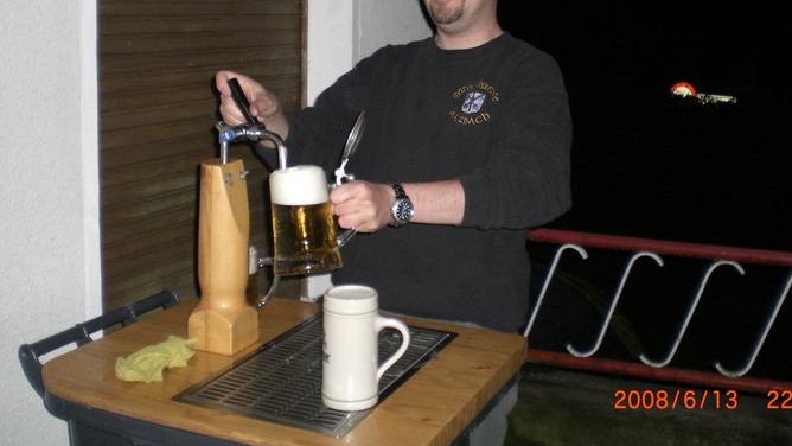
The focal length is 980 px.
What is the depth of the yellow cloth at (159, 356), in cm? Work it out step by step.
Edge pixels: (115, 376), (194, 343)
Actual span: about 13.6 cm
Apparent span = sqrt((194 - 115)^2 + (376 - 343)^2) = 86 px
Depth = focal length * actual span / apparent span = 980 * 13.6 / 86 = 155.0 cm
